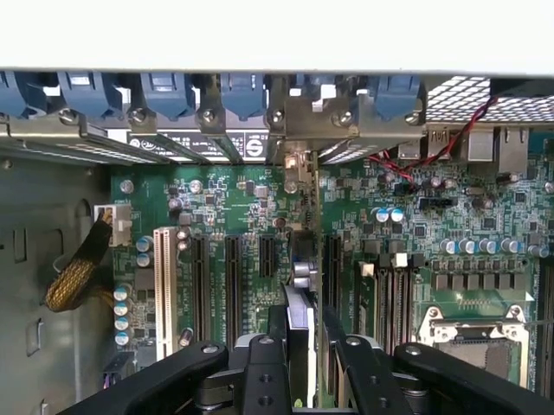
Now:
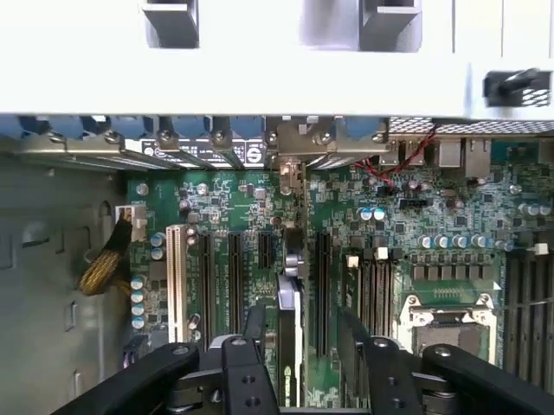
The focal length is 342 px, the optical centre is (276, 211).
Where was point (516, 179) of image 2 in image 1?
[551, 175]
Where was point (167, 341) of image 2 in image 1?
[155, 358]
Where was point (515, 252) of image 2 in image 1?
[549, 259]
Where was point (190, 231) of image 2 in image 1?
[181, 234]
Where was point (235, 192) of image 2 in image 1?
[233, 190]
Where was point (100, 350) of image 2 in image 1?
[76, 372]
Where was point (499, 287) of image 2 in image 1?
[531, 298]
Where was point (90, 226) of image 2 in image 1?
[63, 228]
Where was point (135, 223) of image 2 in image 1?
[116, 225]
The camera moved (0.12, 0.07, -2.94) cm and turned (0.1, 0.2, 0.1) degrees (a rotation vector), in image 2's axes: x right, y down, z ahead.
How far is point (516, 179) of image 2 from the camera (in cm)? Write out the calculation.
Match in image 1: (551, 175)
Lens distortion: small
With the camera's turn undone = (551, 175) rotated by (-0.1, -0.2, -0.1) degrees = (549, 175)
Shift in x = 549 - 516 = 33 px
Pixels from centre = 549 - 276 = 273 px
Depth = (focal length · move right - pixels from centre · move ahead) / shift = (342 · 0.12 - 273 · (-2.94)) / 33 = (41.04 - (-802.62)) / 33 = 843.66 / 33 = 25.6 cm
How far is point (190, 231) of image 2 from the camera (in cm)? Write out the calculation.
Match in image 1: (181, 234)
Lens distortion: small
With the camera's turn undone = (181, 234) rotated by (-0.1, -0.2, -0.1) degrees = (180, 235)
Shift in x = 180 - 190 = -10 px
Pixels from centre = 180 - 276 = -96 px
Depth = (focal length · move right - pixels from centre · move ahead) / shift = (342 · 0.12 - (-96) · (-2.94)) / (-10) = (41.04 - 282.24) / (-10) = -241.2 / (-10) = 24.1 cm
